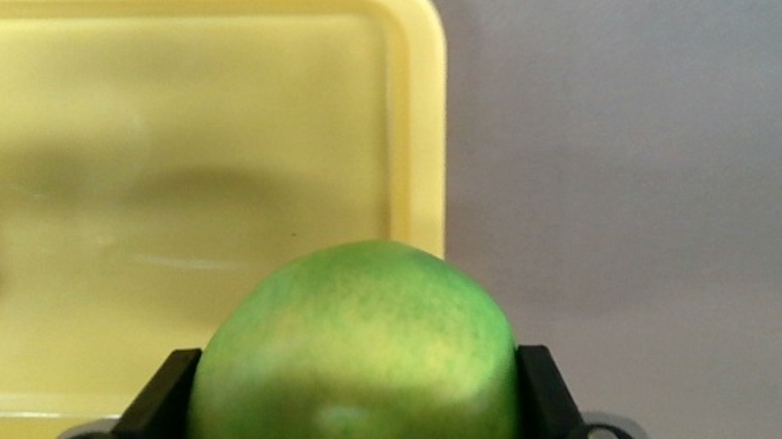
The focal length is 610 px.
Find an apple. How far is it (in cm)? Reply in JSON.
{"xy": [353, 397], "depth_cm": 11.9}
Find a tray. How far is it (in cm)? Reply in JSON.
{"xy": [124, 138], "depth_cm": 28.1}
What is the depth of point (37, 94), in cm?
27.6
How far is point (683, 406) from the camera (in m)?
0.315
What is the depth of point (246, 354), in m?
0.127
